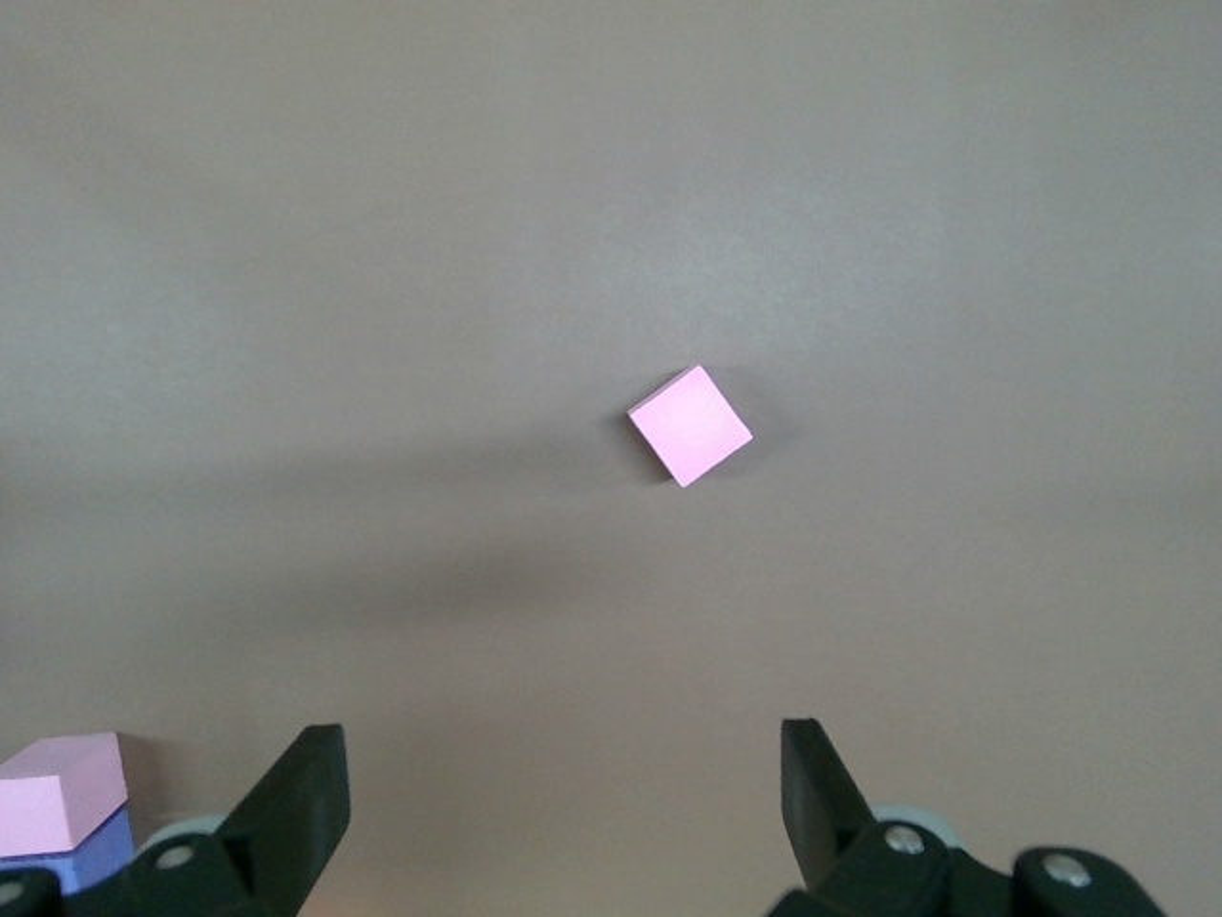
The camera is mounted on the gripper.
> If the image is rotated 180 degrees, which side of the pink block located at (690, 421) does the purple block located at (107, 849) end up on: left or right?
right
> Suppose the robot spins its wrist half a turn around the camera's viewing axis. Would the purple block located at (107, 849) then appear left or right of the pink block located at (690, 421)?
right
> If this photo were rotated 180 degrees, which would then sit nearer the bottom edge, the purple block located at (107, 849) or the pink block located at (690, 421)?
the pink block
